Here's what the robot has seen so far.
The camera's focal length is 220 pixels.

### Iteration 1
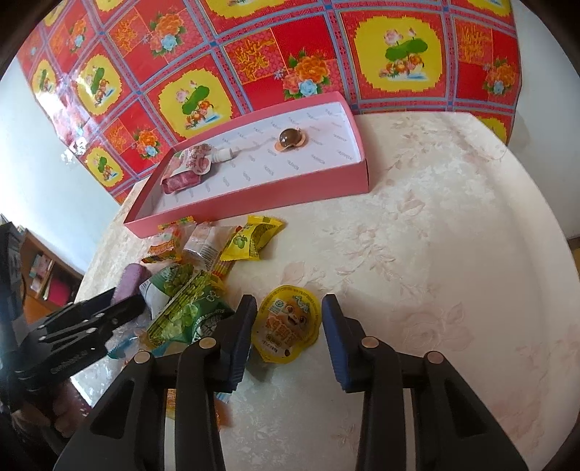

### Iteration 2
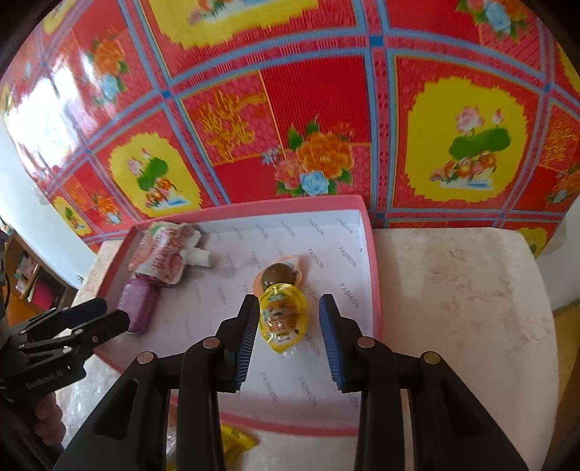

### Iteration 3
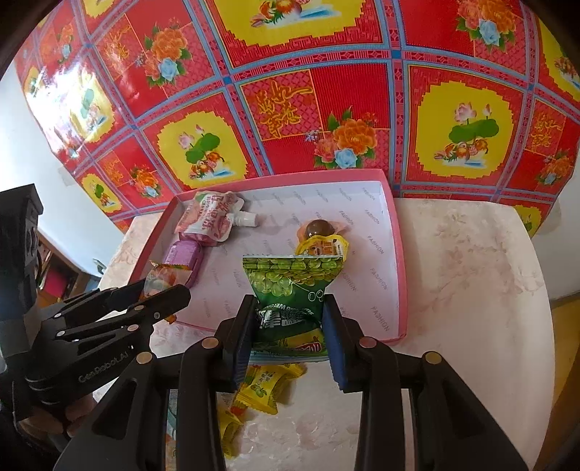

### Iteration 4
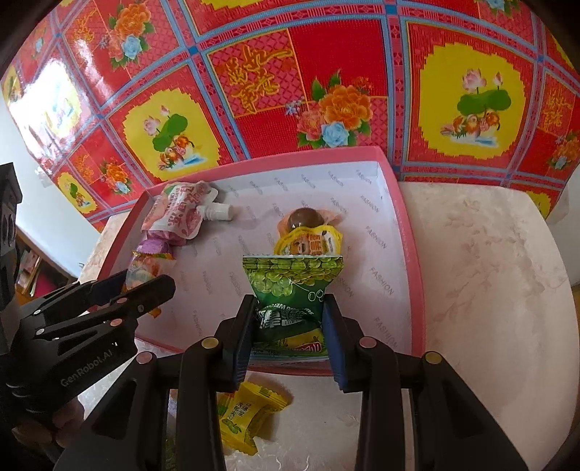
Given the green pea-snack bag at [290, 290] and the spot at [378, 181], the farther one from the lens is the spot at [378, 181].
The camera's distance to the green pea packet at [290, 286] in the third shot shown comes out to 111 mm.
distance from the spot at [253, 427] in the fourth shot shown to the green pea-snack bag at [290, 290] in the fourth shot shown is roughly 84 mm
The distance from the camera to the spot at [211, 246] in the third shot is 247 mm.
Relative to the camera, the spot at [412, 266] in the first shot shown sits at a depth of 124 mm.
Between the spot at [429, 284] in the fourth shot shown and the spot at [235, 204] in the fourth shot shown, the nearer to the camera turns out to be the spot at [429, 284] in the fourth shot shown.
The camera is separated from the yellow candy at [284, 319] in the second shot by 136 mm.
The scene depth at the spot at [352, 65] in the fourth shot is 117 mm.
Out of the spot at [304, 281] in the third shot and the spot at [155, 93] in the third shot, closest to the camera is the spot at [304, 281] in the third shot.
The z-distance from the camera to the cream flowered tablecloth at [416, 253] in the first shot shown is 128 mm.
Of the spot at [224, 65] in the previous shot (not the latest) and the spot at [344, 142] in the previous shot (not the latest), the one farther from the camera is the spot at [344, 142] in the previous shot (not the latest).
